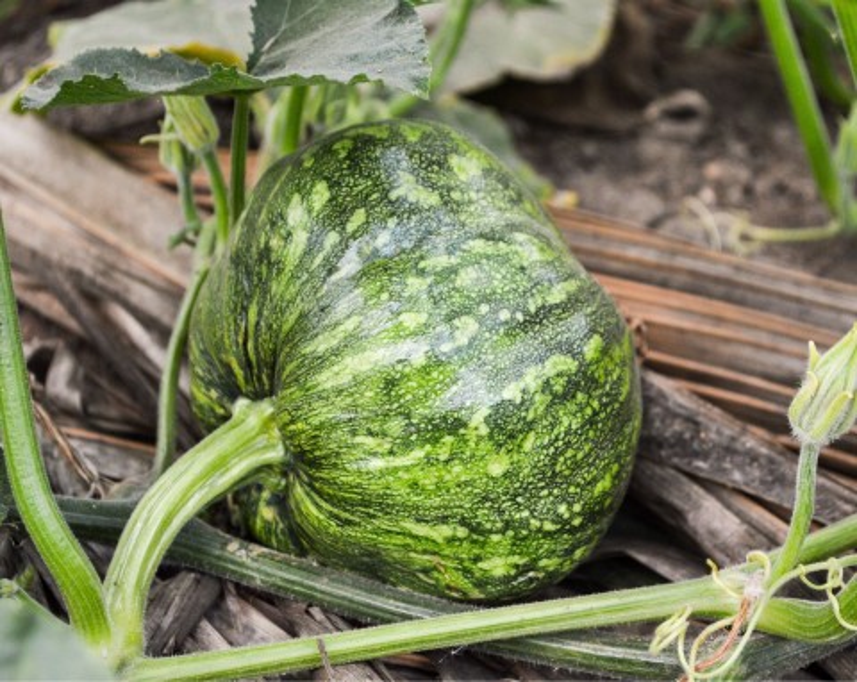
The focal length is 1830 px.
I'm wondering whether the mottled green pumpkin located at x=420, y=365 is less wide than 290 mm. yep
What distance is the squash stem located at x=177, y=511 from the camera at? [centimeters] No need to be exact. Somewhere near 68 cm.
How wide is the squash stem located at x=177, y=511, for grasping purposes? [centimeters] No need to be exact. 2 cm wide.
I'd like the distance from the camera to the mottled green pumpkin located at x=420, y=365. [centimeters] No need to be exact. Somewhere near 68 cm.
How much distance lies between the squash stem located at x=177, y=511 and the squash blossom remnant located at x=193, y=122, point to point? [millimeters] My estimate is 172 mm.
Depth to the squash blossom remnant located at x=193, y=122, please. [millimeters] Looks like 757 mm.
